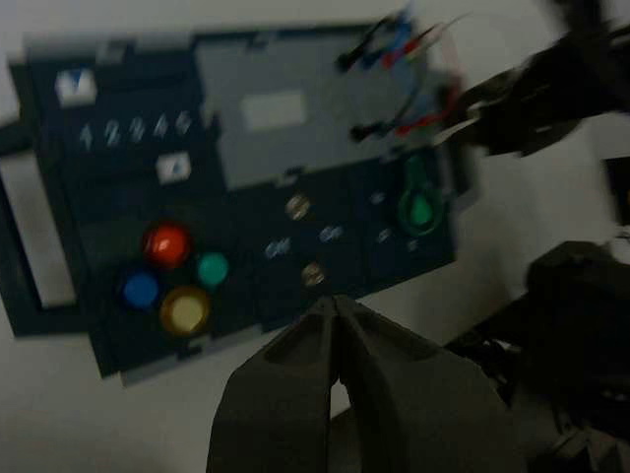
(1) Camera-to-surface at (318, 323) range? Roughly is fine.
Solution: 11 centimetres
(2) Where in the image can you see the top switch? If it isn't there, say 'unknown'.
Solution: (296, 206)
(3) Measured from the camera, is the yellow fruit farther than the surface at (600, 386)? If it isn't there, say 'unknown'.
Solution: unknown
(4) Could you tell me how far apart the surface at (57, 49) and the surface at (216, 101) really are? Roughly is fine.
Solution: 10 centimetres
